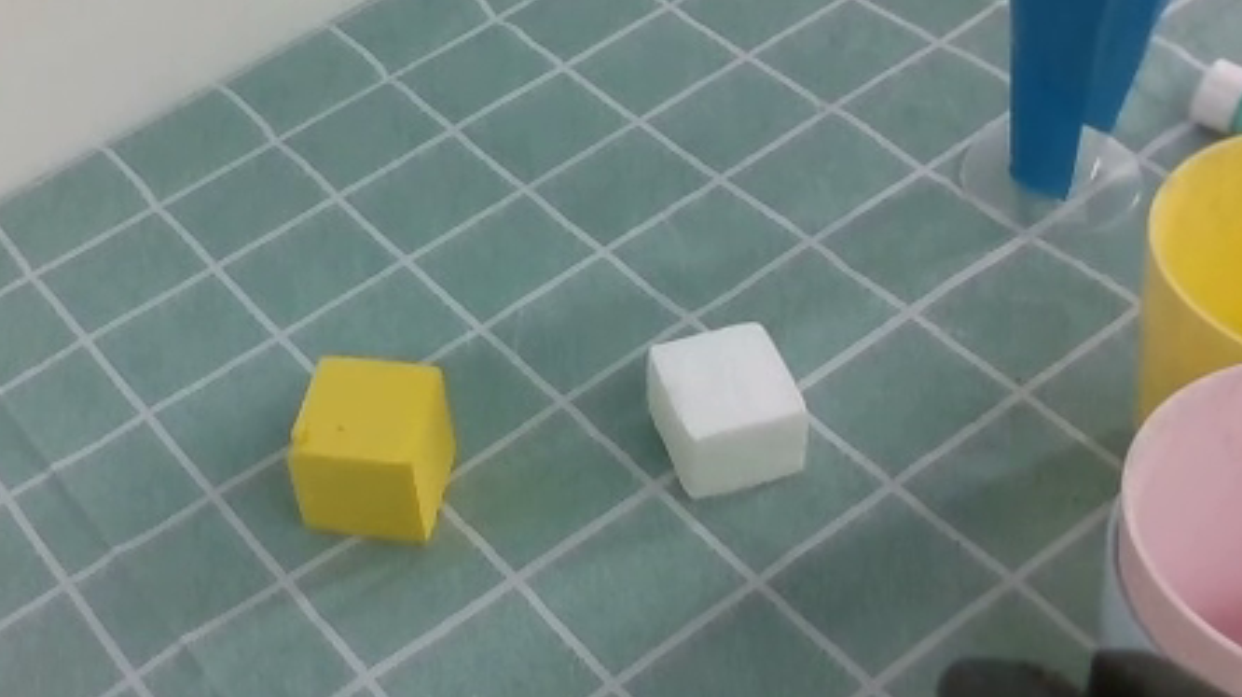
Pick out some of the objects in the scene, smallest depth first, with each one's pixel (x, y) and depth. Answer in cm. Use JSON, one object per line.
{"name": "blue cup", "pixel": [1120, 628], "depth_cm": 33.6}
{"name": "white cube", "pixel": [728, 410], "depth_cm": 45.3}
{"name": "yellow cube", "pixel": [373, 443], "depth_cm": 45.5}

